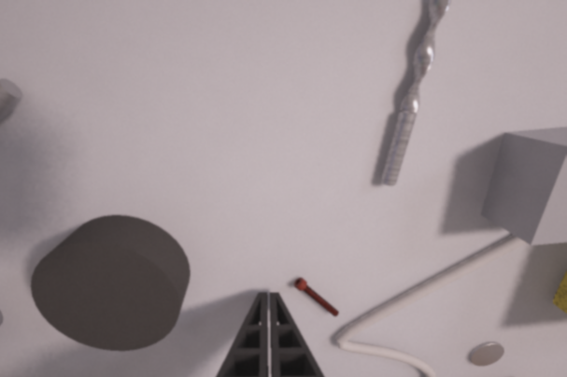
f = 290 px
From the fingertips, how would one move along the gripper's axes to arrive at the bolt? Round it. The bolt is 2 cm to the right, 0 cm up and 0 cm forward.
wrist cam: the block seen at [531, 186] above or below the jaws' center line, how far
Round it. Nudge it 6 cm up.
For the next grasp on the cylinder, shift left or shift right? Left!
